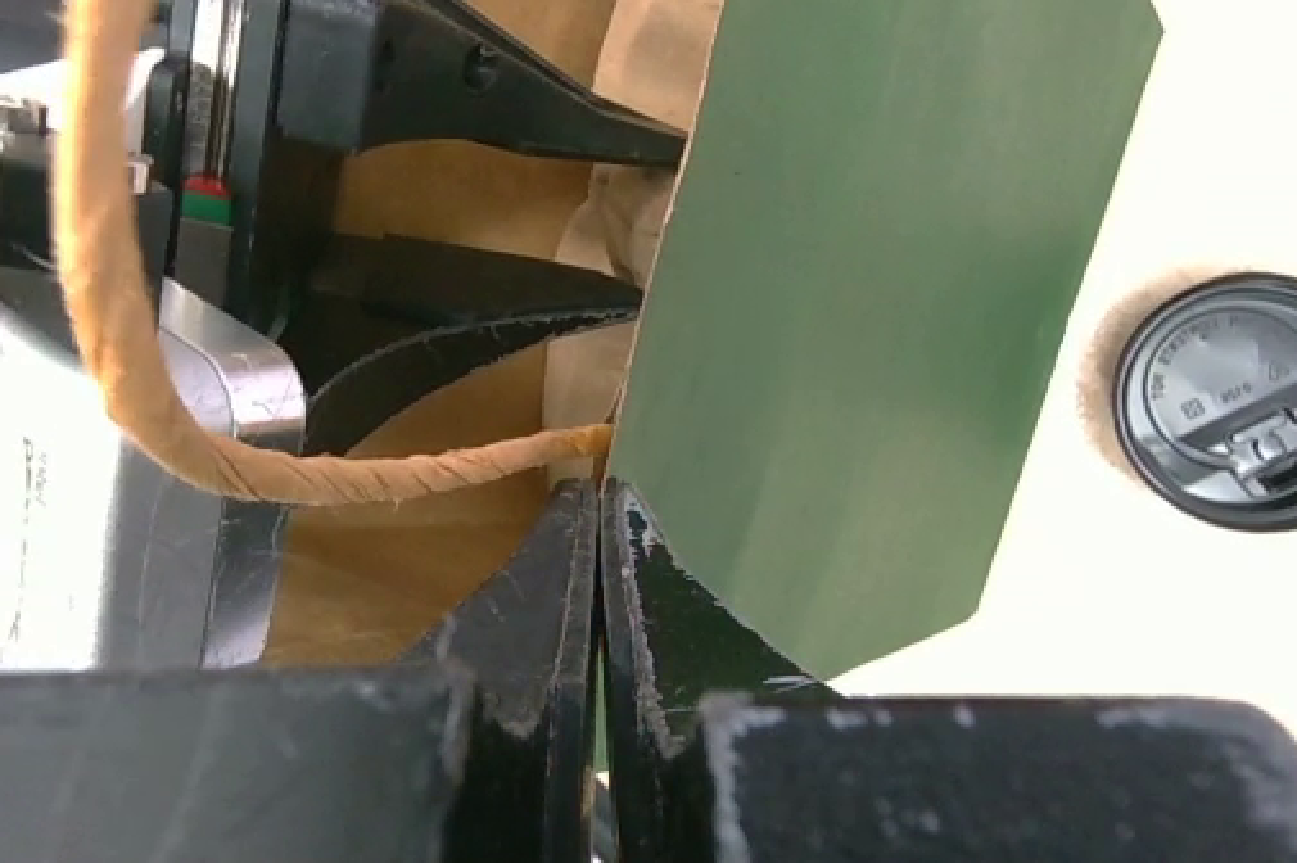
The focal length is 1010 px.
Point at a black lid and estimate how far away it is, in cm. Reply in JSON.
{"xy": [1254, 383], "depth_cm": 37.3}
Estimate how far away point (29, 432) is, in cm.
9.1
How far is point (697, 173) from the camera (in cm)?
15.3
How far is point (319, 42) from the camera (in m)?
0.140
